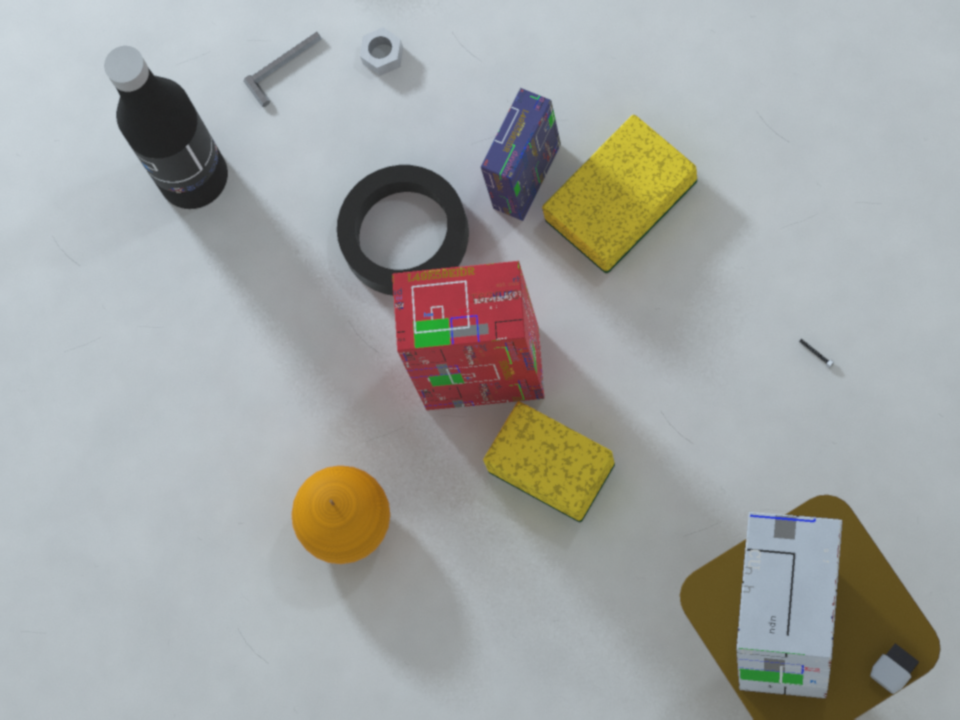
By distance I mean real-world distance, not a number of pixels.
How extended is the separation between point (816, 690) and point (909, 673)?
0.232 feet

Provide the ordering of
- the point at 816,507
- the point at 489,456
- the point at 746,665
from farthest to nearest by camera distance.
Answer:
the point at 489,456 > the point at 816,507 > the point at 746,665

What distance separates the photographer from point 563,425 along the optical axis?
1.919 meters

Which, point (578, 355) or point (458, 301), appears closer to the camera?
point (458, 301)

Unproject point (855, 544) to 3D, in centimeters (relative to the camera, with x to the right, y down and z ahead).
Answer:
(27.2, 13.4, 177.9)

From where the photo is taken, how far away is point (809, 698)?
5.744 ft

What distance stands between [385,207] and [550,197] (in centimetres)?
14.3

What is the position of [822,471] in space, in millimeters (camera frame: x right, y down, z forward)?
(268, 87, 1923)

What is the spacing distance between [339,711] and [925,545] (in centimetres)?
47.2

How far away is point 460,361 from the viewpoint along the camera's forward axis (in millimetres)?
1854

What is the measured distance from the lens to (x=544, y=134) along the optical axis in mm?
1961

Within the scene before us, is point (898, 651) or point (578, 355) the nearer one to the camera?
point (898, 651)

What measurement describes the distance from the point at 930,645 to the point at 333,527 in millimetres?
459

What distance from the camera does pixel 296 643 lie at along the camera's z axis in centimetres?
193.0

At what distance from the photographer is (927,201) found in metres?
1.977

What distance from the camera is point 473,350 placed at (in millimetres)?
1830

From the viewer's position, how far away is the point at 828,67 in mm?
2021
